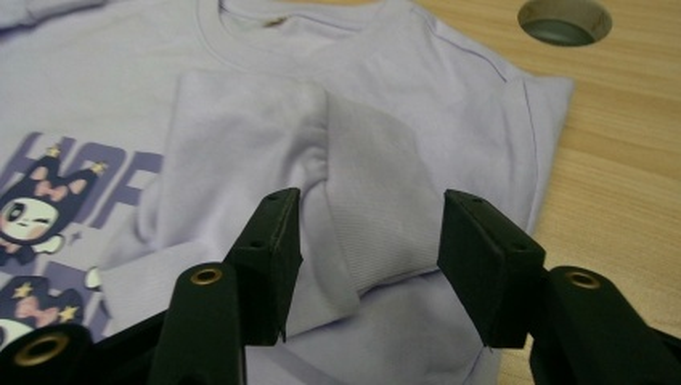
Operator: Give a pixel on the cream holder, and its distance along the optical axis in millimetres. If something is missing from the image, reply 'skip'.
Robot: skip
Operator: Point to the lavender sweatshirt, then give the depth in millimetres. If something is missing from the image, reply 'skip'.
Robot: <98, 89>, 225 mm
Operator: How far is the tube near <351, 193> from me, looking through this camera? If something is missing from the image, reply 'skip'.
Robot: skip
